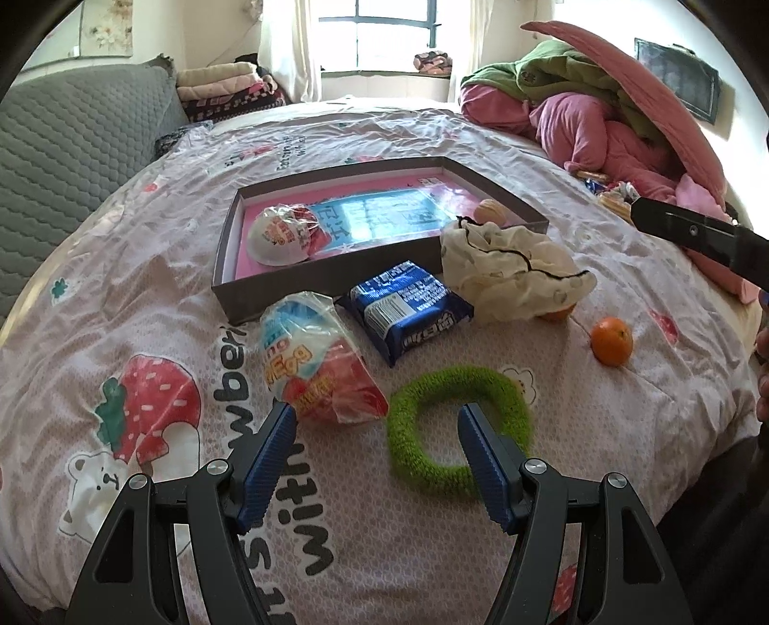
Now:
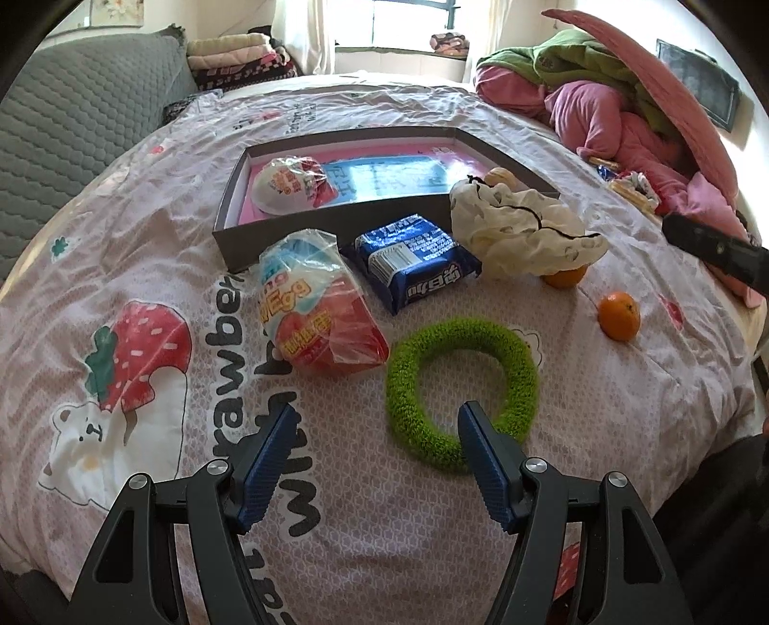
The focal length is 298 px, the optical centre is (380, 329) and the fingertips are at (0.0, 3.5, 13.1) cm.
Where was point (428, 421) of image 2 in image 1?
[428, 458]
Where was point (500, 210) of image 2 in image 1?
[489, 255]
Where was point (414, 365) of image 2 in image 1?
[412, 408]
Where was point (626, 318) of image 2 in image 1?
[619, 344]
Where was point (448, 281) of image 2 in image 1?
[442, 328]
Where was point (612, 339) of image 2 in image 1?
[605, 365]
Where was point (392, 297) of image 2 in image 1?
[389, 351]
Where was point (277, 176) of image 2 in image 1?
[270, 227]
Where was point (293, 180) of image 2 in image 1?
[286, 230]
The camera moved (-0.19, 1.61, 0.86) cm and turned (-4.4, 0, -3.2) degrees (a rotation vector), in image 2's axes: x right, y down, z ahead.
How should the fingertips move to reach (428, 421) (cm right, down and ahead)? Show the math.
Match in image 1: (428, 458)
Lens distortion: too large to triangulate
Depth ≈ 12.7 cm
Right of the camera ≈ 2.2 cm
Down from the camera ≈ 4.1 cm
Offset = (right, down, depth) - fingertips = (2.2, 4.1, 12.7) - (0.0, 3.5, 13.1) = (2.2, 0.6, -0.4) cm
Between the fingers? maybe
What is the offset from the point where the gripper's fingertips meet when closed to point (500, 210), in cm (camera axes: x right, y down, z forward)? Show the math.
Match in image 1: (489, 255)
Lens distortion: too large to triangulate
Depth ≈ 15.1 cm
Right of the camera ≈ 6.9 cm
Down from the camera ≈ -6.8 cm
Offset = (right, down, depth) - fingertips = (6.9, -6.8, 15.1) - (0.0, 3.5, 13.1) = (6.9, -10.3, 2.0) cm
Between the fingers? no
